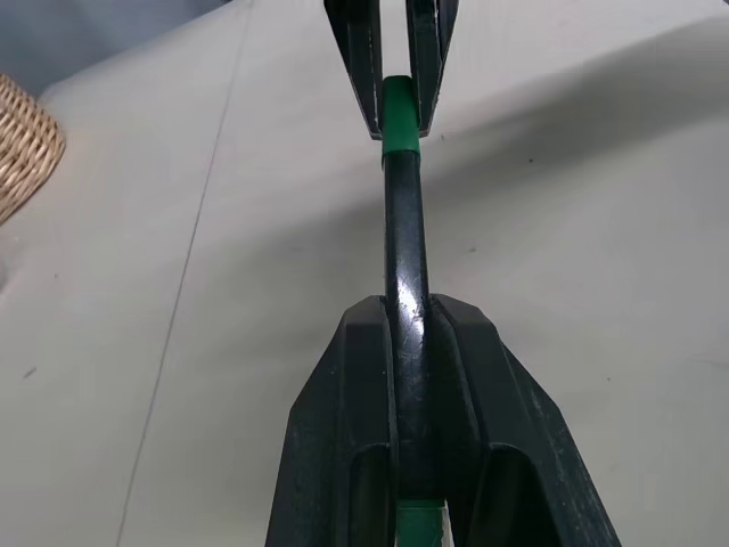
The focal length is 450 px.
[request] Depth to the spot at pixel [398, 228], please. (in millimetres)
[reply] Approx. 100 mm.
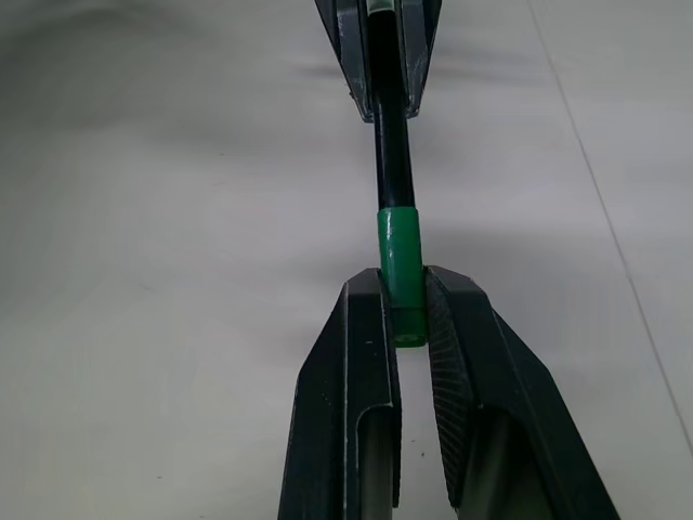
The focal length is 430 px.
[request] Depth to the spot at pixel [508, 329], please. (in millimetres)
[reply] Approx. 70 mm.
